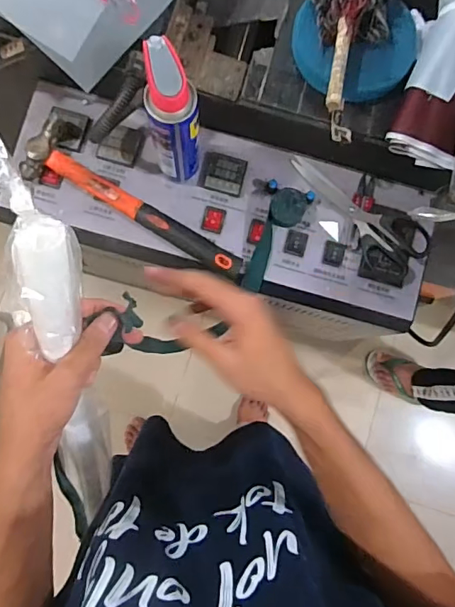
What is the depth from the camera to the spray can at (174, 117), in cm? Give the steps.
Edge pixels: (168, 39), (170, 178)
Real size across the line of sight ≈ 15.0 cm
Size in the image = √((170 - 168)² + (178 - 39)²) = 139 px
Focal length ≈ 490 px
Distance from the camera = focal length × real size / size in the image = 490 × 15.0 / 139 = 52.9 cm
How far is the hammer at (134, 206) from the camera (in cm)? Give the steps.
Edge pixels: (25, 156), (242, 262)
Real size across the line of sight ≈ 29.7 cm
Size in the image = √((242 - 25)² + (262 - 156)²) = 242 px
Distance from the camera = focal length × real size / size in the image = 490 × 29.7 / 242 = 60.1 cm
